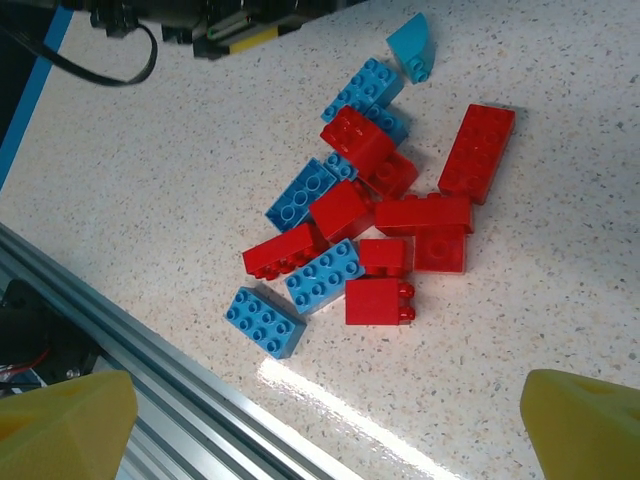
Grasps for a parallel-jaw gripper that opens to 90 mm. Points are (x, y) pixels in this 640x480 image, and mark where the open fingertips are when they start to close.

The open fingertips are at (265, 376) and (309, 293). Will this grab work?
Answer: No

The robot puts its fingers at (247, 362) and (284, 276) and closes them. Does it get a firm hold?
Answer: No

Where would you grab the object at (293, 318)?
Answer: [[253, 348], [282, 293]]

